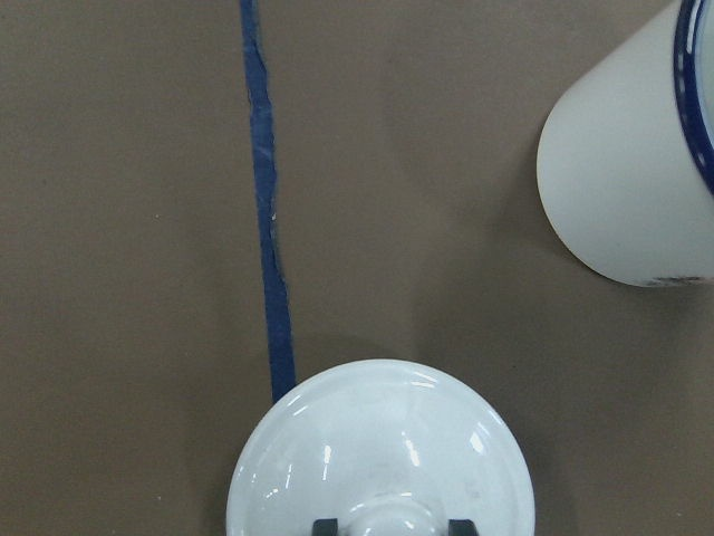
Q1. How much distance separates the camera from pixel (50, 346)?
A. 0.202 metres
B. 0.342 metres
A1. A. 0.202 metres

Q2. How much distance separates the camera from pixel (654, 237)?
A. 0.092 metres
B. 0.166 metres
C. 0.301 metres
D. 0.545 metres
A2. B. 0.166 metres

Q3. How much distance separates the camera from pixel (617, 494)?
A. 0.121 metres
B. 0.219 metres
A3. B. 0.219 metres

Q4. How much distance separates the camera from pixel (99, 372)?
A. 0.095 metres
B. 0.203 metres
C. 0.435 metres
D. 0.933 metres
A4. B. 0.203 metres

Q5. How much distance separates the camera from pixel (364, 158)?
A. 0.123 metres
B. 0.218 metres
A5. B. 0.218 metres

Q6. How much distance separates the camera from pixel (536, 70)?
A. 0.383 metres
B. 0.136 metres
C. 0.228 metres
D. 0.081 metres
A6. C. 0.228 metres

